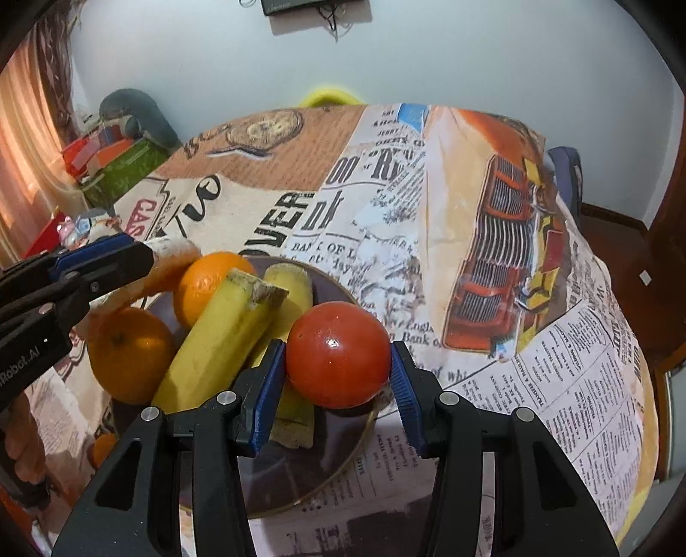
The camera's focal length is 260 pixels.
Seen from the camera, the spot at 311,453 lies at a depth of 0.118 m.
The vector from the spot at 241,160 to the spot at 447,348 has a length of 0.352 m.
Of the spot at 447,348 and the spot at 427,210, the camera is closer to the spot at 447,348.
The range from the camera to the spot at 241,160 is 0.337 m.
From the lens, the spot at 474,254 is about 0.189 m away.
The spot at 309,303 is at a depth of 0.169 m.
The depth at the spot at 245,185 is 0.318 m.
The vector from the spot at 309,303 to the spot at 245,185 has a length of 0.229 m.
